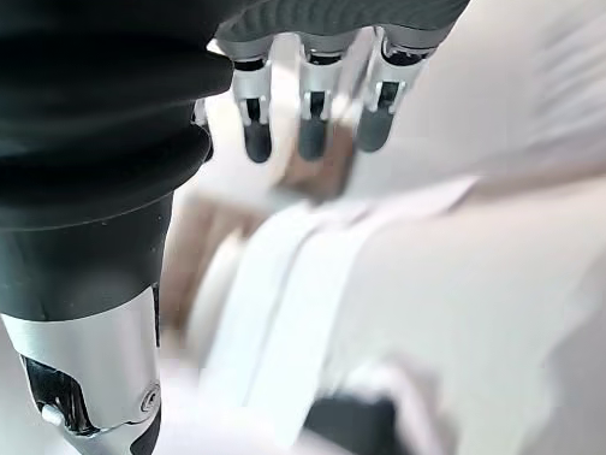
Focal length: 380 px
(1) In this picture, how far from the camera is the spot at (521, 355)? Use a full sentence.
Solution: Along the camera's viewing axis, the spot at (521, 355) is 377mm out.
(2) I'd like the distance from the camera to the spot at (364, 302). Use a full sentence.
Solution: Seen from the camera, the spot at (364, 302) lies at a depth of 629mm.
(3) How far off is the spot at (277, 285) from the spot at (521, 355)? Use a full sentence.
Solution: The Euclidean distance from the spot at (521, 355) to the spot at (277, 285) measures 751mm.
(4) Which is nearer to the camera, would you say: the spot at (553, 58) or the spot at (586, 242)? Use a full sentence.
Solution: When the spot at (553, 58) and the spot at (586, 242) are compared by distance to the camera, the closer is the spot at (586, 242).
